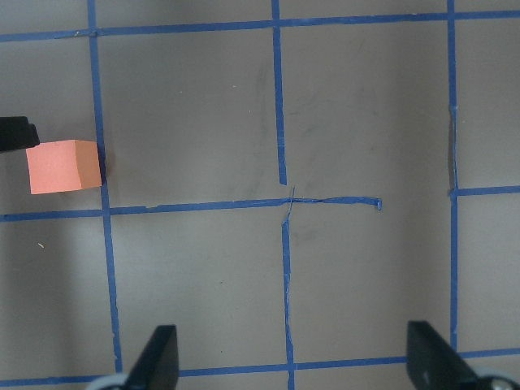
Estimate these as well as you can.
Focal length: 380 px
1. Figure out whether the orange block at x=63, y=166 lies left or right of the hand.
left
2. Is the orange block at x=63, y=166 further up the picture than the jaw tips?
yes
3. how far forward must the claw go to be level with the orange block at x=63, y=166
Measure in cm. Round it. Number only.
29
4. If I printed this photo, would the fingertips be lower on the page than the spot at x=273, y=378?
no
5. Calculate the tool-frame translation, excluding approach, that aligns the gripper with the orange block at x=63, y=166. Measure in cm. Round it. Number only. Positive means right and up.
-25, 6
